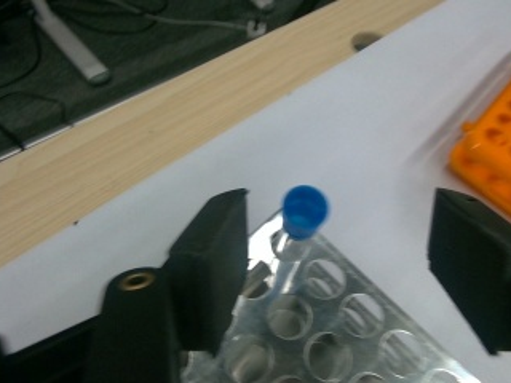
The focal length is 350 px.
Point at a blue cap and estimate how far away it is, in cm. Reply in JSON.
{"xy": [304, 203], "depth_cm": 12.2}
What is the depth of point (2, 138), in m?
1.015
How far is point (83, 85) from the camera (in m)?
1.148
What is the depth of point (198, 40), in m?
1.327
